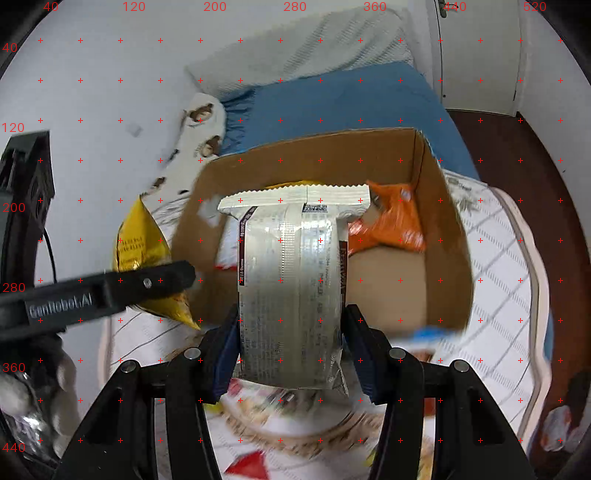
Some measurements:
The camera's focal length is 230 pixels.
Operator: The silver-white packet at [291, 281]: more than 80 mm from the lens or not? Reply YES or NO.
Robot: YES
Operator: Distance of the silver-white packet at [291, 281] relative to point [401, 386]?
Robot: approx. 64 mm
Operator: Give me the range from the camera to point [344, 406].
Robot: approx. 231 mm
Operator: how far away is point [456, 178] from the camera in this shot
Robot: approx. 339 mm
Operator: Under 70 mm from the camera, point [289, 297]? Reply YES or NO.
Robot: NO
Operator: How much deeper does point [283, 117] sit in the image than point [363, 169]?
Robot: approx. 759 mm
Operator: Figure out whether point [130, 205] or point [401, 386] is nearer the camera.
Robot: point [401, 386]
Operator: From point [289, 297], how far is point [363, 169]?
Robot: approx. 286 mm
